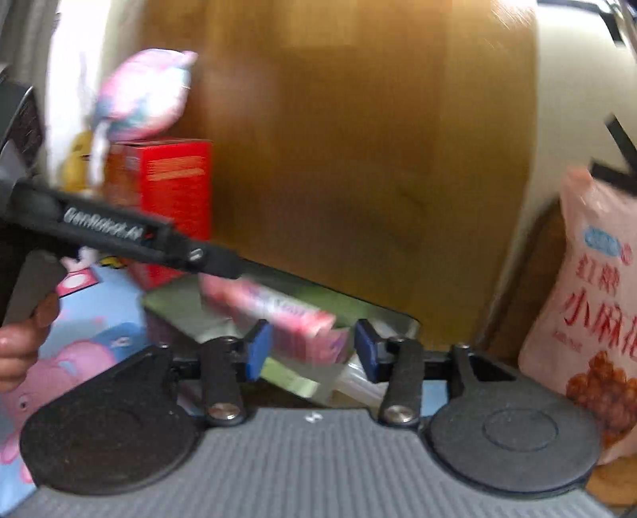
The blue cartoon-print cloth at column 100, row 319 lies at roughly 29.3 cm from the camera.
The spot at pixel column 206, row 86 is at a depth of 37.1 cm.
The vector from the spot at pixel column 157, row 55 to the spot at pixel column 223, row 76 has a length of 10.5 cm.
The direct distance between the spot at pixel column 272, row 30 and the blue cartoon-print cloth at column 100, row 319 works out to 41.6 cm.
